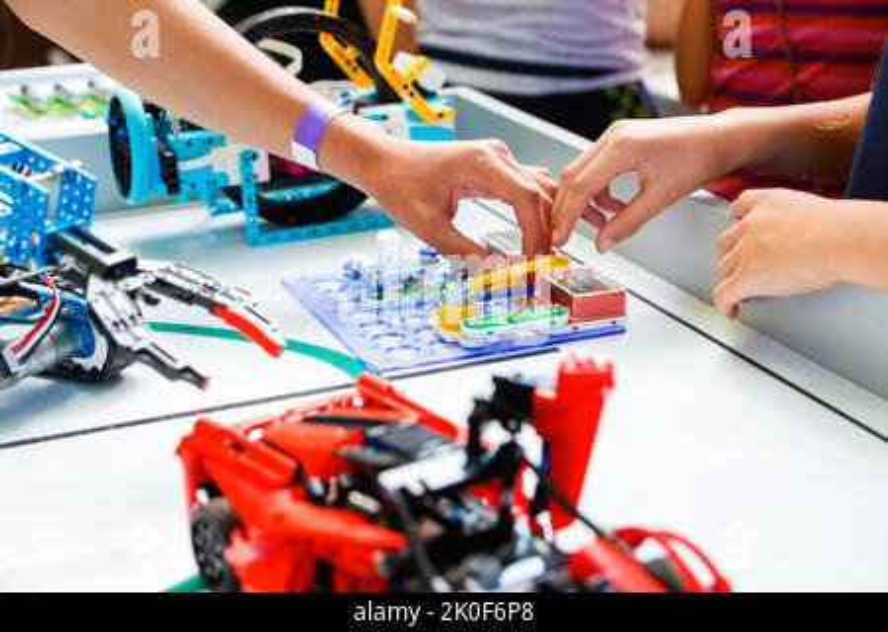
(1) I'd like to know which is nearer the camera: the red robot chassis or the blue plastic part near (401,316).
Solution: the red robot chassis
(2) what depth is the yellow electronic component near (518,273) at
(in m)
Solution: about 1.26m
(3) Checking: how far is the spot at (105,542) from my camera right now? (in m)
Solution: about 1.02m
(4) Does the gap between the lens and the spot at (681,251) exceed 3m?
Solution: nope
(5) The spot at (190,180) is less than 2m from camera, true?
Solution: yep
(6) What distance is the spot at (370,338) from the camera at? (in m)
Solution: about 1.24m
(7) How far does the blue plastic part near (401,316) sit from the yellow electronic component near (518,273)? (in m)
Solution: about 0.09m
